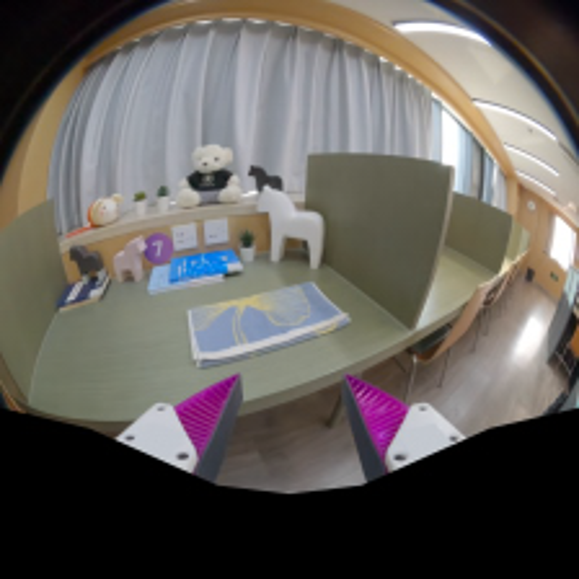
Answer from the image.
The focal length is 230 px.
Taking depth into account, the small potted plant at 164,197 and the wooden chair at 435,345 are 131.1 centimeters apart.
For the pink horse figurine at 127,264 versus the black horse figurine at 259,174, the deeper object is the black horse figurine.
